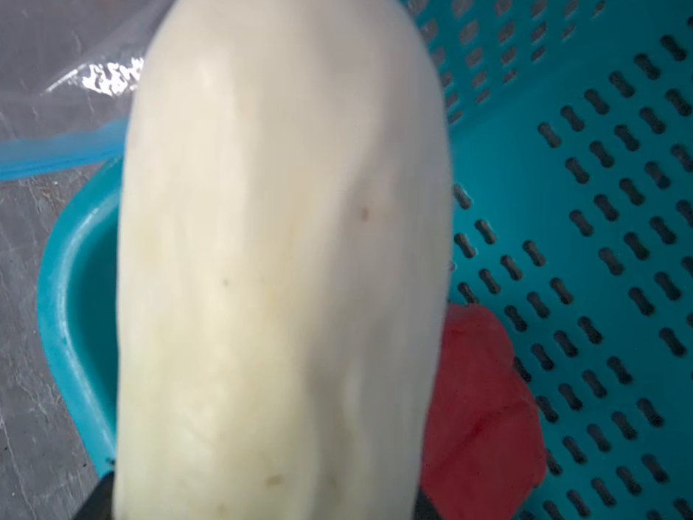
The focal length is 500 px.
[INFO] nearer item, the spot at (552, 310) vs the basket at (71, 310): The basket at (71, 310)
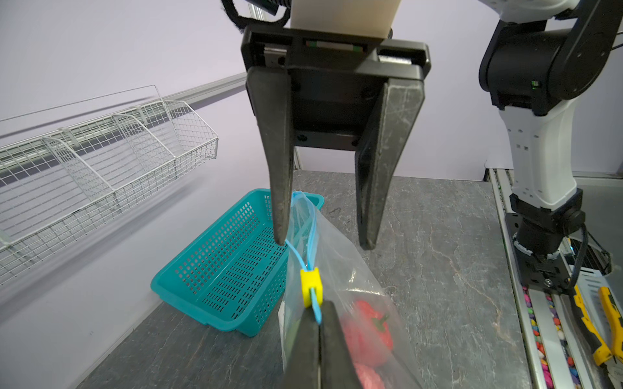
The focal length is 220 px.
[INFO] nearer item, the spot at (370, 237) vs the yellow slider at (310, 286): The yellow slider at (310, 286)
